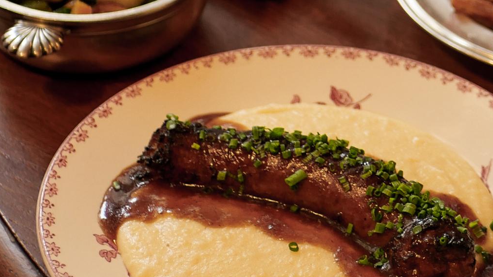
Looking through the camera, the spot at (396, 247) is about 92.0 centimetres away.
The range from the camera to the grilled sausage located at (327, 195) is 94.8 centimetres.
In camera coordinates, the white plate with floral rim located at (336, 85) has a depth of 103.5 centimetres.
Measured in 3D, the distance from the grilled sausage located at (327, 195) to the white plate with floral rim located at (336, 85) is 9.7 centimetres.
